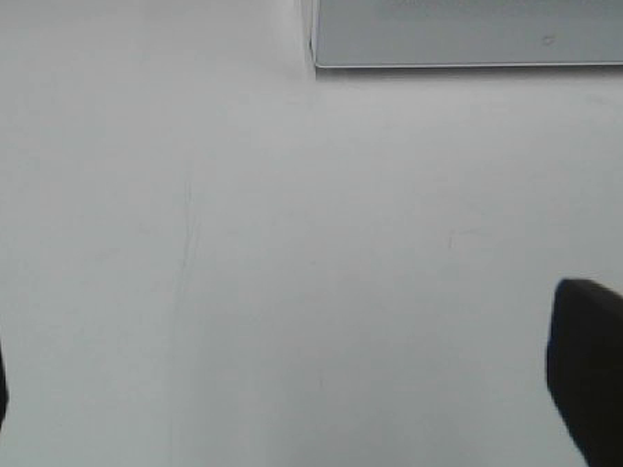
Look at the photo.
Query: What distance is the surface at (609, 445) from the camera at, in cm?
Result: It's roughly 11.0 centimetres from the lens.
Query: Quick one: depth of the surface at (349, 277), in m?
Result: Roughly 0.436 metres.
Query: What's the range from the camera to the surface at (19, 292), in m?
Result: 0.421 metres.
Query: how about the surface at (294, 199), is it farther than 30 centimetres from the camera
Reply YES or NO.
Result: YES
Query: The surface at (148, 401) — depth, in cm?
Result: Looks like 38.5 centimetres.
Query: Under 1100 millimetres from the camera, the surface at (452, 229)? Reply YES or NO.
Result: YES
